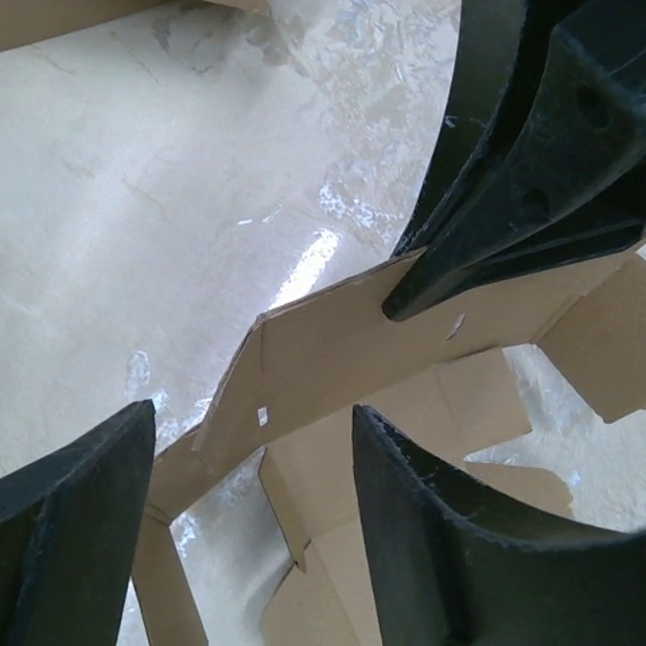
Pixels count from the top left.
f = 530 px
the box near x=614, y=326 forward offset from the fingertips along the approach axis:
93mm
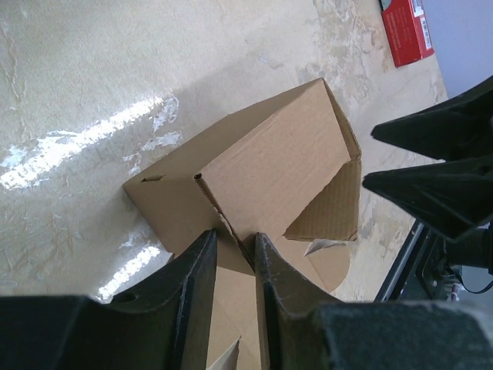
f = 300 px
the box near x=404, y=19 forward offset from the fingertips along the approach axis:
375mm
